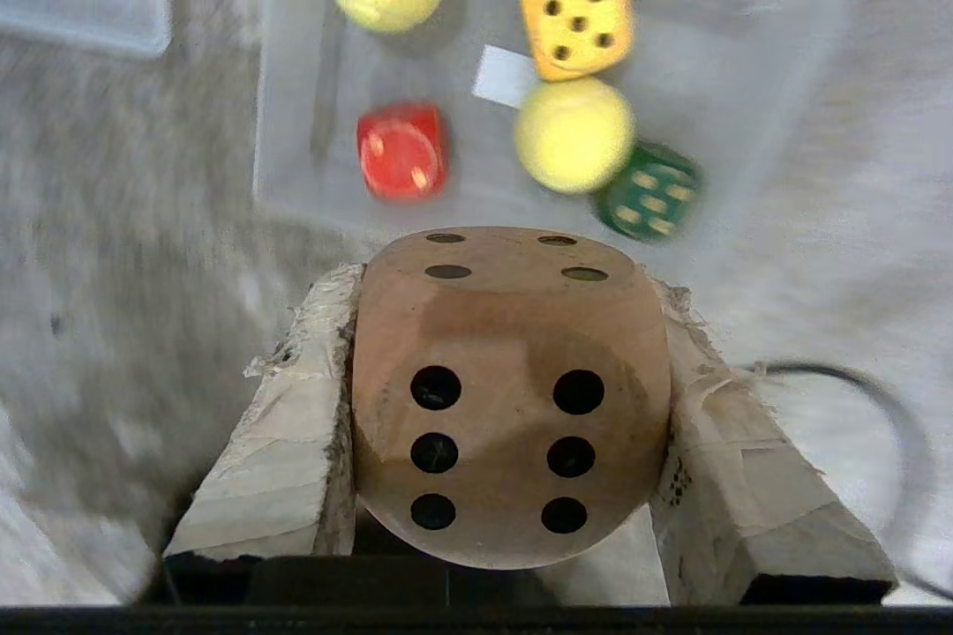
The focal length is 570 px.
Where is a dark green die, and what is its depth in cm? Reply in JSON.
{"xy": [641, 204], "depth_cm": 32.9}
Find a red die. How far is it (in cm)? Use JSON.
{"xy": [402, 155], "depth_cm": 32.9}
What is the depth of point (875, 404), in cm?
45.0
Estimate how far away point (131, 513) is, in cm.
60.6
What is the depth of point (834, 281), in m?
0.400
